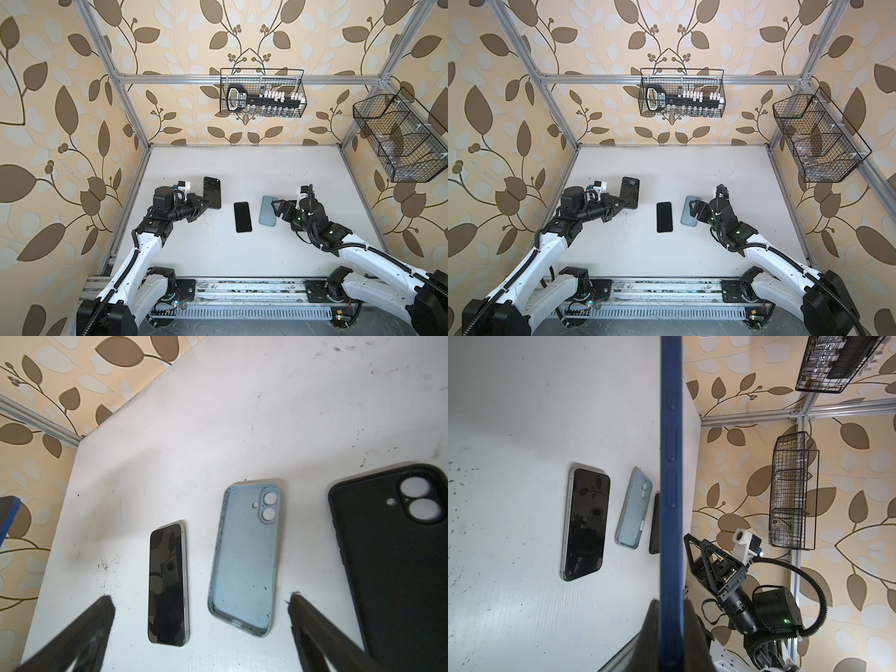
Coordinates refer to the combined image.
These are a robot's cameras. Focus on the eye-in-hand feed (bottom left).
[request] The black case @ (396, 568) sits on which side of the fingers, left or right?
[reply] Right
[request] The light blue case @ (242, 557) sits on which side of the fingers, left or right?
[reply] Right
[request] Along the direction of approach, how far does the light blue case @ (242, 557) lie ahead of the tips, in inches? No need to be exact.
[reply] 4 inches
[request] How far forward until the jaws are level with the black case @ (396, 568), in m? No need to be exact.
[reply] 0.04 metres
